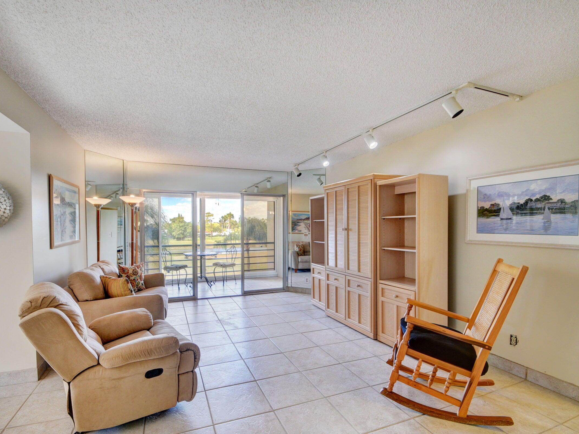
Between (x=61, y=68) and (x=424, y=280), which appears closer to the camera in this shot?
(x=61, y=68)

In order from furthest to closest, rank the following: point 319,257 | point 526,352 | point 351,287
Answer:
point 319,257
point 351,287
point 526,352

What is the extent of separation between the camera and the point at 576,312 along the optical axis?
97.1 inches

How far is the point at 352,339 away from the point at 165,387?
238 cm

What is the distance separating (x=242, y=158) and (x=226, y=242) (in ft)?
9.45

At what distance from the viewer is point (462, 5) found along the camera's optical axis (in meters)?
1.64

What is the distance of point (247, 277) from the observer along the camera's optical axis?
6640 mm

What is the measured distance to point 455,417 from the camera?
218 cm

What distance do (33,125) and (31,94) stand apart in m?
0.28

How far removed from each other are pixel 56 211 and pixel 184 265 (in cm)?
328

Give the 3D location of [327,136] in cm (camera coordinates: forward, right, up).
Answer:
(395, 50, 108)

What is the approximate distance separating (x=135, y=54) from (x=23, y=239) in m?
1.97

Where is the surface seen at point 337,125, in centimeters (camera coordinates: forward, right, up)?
(354, 57, 109)

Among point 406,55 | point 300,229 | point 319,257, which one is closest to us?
point 406,55

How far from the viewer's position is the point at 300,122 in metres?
3.41

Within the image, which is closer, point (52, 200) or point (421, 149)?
point (52, 200)

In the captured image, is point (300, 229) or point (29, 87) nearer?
point (29, 87)

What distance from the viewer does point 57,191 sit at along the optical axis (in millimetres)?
3121

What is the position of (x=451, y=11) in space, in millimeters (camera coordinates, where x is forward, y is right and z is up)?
(1684, 904, 1155)

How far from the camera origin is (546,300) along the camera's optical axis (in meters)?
2.64

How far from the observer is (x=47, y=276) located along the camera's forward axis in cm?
288

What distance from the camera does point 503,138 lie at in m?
2.97

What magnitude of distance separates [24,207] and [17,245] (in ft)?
1.16
